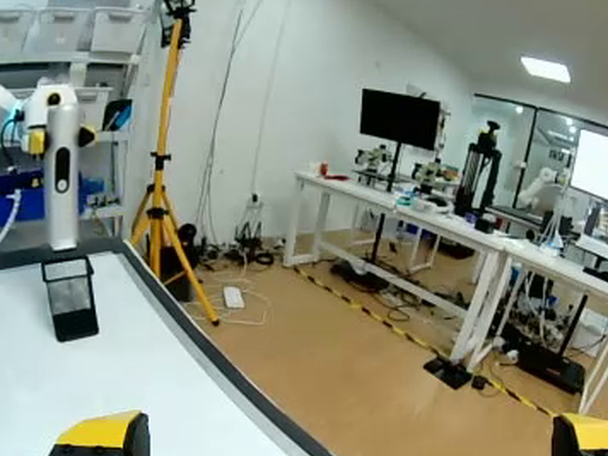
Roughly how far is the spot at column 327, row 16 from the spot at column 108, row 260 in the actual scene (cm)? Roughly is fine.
315 cm
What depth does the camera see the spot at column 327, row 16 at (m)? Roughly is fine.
2.99 m
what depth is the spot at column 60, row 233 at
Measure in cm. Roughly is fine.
40 cm
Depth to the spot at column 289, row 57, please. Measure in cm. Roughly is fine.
290 cm
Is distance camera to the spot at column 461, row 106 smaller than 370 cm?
Nope
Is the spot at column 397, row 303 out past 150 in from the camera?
Nope
